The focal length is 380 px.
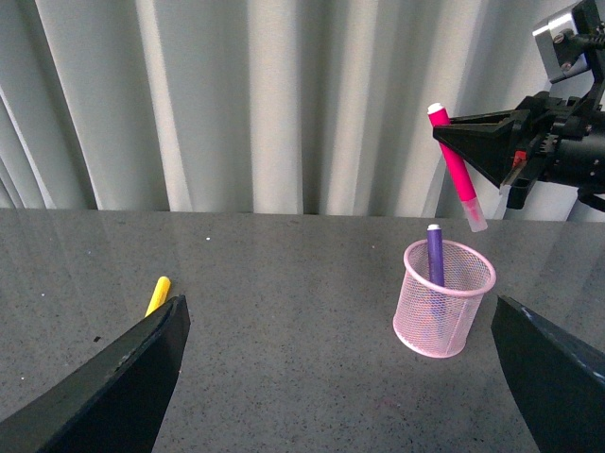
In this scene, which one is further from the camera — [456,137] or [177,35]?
[177,35]

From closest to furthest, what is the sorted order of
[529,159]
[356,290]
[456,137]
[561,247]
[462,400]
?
[529,159] < [456,137] < [462,400] < [356,290] < [561,247]

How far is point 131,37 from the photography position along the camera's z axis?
1.770 ft

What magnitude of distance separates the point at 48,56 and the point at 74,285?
0.34 m

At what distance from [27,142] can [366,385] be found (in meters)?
0.60

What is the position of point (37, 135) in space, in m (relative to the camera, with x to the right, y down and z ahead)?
(-0.410, -0.150, 0.578)

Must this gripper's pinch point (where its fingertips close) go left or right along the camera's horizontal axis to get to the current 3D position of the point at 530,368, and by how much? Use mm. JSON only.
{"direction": "right", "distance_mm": 43}

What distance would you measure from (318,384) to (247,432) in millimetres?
80

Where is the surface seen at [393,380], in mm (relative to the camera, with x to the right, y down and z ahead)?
(90, 147, 371)

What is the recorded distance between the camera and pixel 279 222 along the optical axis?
643mm

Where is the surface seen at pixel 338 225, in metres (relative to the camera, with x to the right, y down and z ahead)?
(0.061, -0.012, 0.641)

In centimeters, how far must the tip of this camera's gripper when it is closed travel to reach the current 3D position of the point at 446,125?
25.0

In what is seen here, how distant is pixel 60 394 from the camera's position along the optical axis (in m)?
0.06

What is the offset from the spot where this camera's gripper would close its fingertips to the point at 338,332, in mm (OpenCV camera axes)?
(32, 92, 323)

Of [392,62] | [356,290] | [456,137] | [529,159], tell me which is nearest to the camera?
[529,159]

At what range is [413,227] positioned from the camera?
0.64m

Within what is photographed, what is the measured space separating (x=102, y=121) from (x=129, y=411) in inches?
23.64

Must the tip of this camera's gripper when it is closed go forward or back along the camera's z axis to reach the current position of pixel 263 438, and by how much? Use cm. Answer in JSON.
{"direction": "forward", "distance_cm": 21.6}

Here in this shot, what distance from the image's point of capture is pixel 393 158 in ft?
2.12

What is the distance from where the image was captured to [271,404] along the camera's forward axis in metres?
0.35

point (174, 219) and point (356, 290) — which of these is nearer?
point (356, 290)

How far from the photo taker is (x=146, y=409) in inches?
3.13

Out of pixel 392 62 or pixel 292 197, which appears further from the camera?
pixel 292 197

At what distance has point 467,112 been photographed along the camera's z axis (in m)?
0.61

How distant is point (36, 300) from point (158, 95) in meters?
0.32

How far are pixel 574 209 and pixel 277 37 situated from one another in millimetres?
608

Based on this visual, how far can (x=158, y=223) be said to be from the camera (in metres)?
0.62
